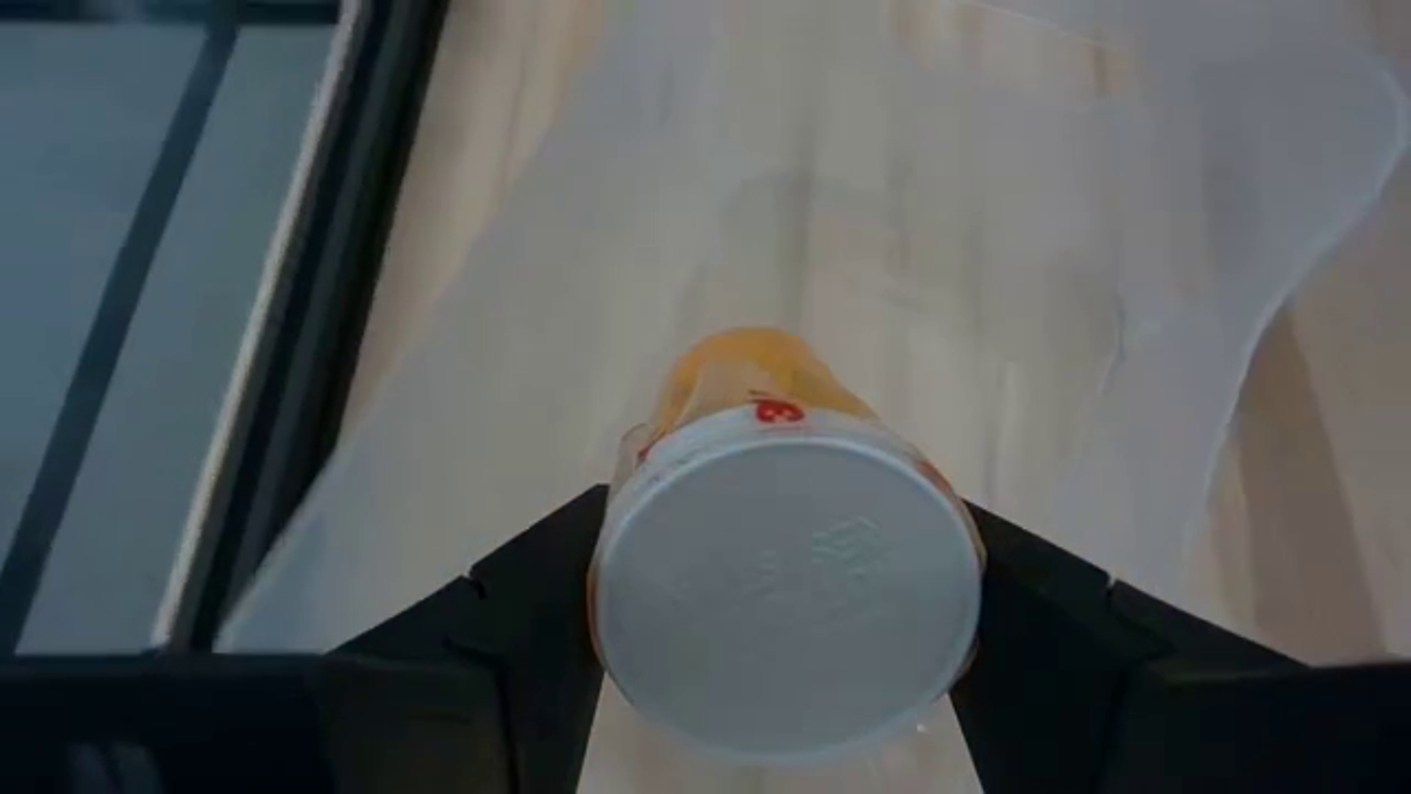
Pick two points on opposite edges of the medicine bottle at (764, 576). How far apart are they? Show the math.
Physical size ≈ 4.2 cm
Opposite edges: (637, 710), (897, 437)
Apparent size = sqrt((897 - 637)^2 + (710 - 437)^2) = 377 px
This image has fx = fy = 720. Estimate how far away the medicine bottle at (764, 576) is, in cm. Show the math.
Depth = focal length * physical size / apparent size = 720 * 4.2 / 377 = 8.0 cm
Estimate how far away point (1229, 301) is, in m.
0.180
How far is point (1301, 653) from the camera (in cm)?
15.4
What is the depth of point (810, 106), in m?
0.196
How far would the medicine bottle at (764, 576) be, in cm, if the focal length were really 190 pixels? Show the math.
Depth = focal length * physical size / apparent size = 190 * 4.2 / 377 = 2.1 cm
